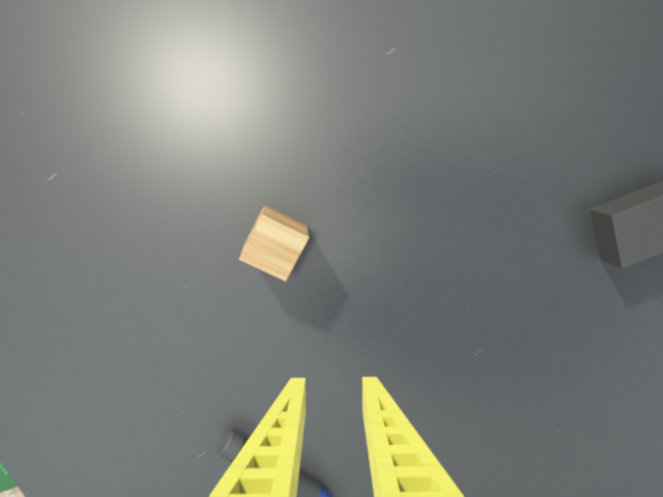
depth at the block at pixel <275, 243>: 26 centimeters
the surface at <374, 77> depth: 27 centimeters
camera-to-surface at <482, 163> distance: 29 centimeters
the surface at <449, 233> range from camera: 30 centimeters
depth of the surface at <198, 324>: 30 centimeters
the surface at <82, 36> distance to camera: 25 centimeters
